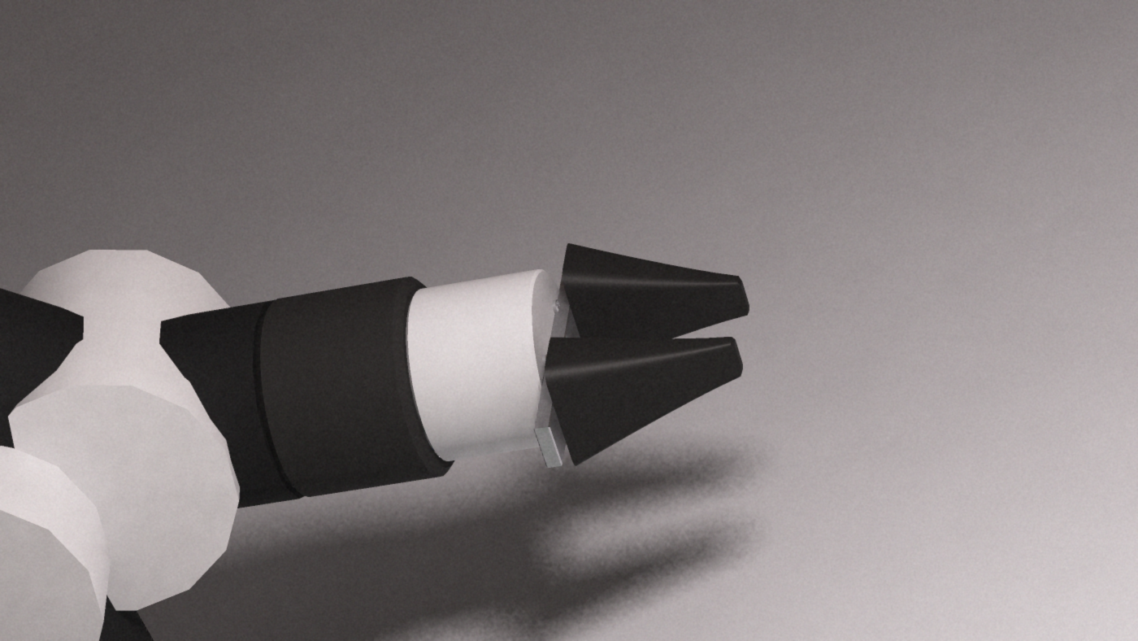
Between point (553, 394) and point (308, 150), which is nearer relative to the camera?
point (553, 394)

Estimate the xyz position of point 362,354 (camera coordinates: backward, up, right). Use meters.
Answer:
(-1.330, -0.012, -0.074)

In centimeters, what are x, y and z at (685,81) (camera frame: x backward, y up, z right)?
(-181.4, 11.7, 5.7)

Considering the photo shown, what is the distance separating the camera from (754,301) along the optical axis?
1.60 meters

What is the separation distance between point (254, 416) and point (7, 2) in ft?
3.35

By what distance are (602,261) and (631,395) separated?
0.07 meters

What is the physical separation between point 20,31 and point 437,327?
3.220ft

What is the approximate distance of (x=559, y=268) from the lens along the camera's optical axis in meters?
1.70

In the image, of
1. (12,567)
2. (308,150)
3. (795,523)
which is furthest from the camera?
(308,150)

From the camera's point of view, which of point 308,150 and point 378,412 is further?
point 308,150

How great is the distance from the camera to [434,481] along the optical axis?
1.58 meters

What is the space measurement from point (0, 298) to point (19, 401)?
40 mm

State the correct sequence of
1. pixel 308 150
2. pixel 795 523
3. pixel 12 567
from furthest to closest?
1. pixel 308 150
2. pixel 795 523
3. pixel 12 567

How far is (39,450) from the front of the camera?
4.375 feet

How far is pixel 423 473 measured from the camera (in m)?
1.35

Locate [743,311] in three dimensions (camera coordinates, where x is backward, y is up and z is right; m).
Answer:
(-1.349, 0.003, 0.064)

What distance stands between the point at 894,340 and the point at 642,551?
146mm

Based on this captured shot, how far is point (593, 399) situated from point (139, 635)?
7.99 inches

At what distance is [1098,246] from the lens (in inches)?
60.00

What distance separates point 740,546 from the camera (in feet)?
4.74

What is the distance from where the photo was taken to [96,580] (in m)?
1.32

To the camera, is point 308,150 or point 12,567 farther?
point 308,150

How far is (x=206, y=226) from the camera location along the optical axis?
190.2 centimetres
